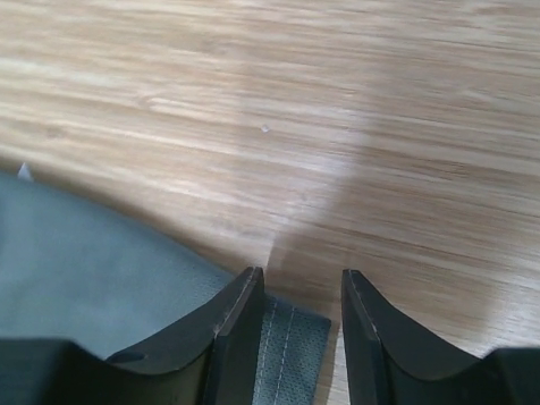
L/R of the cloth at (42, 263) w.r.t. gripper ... left
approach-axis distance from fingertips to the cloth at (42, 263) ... 2 centimetres
